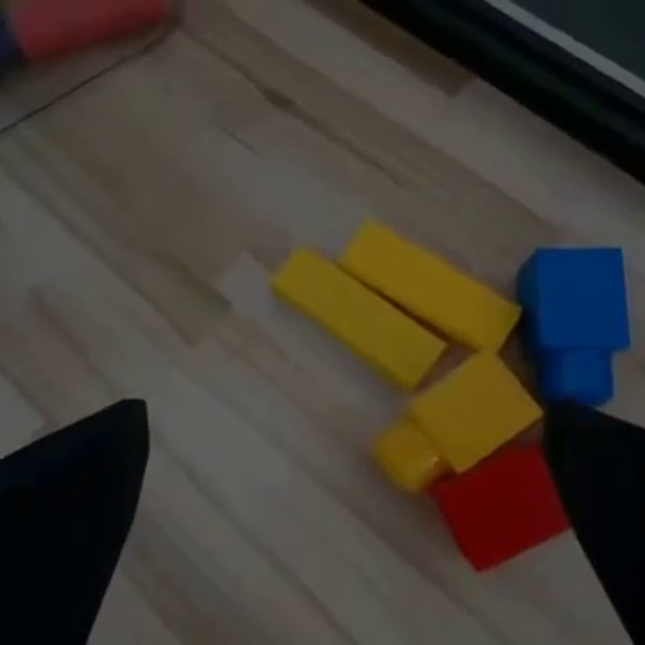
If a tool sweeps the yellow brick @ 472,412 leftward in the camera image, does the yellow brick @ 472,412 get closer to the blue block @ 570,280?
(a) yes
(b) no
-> (b)
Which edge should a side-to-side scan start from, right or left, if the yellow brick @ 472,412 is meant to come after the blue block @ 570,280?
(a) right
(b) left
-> (a)
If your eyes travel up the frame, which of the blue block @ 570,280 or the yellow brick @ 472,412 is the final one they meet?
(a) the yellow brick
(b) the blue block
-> (b)
